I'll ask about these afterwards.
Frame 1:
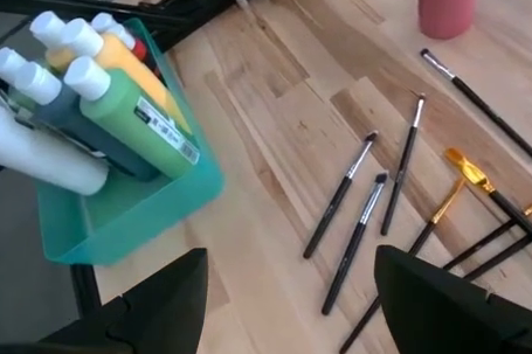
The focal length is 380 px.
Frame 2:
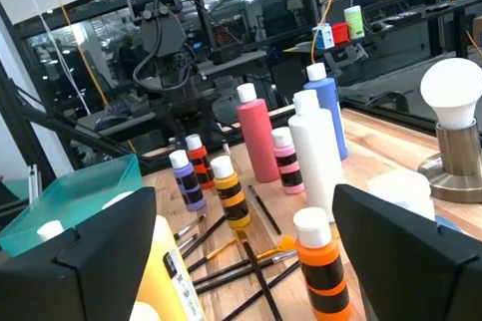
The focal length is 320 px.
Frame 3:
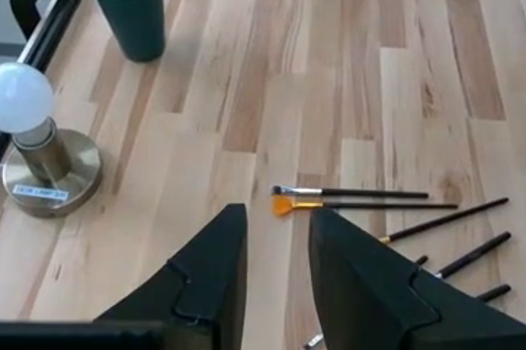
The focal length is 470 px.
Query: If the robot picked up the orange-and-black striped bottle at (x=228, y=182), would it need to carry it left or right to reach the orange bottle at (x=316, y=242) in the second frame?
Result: right
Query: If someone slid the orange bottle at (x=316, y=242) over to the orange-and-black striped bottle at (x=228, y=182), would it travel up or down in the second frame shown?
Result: up
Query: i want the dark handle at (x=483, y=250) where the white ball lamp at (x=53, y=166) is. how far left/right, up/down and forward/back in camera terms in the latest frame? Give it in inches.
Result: 15.7 in to the left, then 3.0 in up, then 1.0 in forward
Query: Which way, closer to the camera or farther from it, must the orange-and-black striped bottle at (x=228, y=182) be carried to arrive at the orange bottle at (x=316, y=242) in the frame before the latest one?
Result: closer
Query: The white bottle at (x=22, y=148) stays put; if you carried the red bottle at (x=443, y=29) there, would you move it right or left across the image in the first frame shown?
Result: left
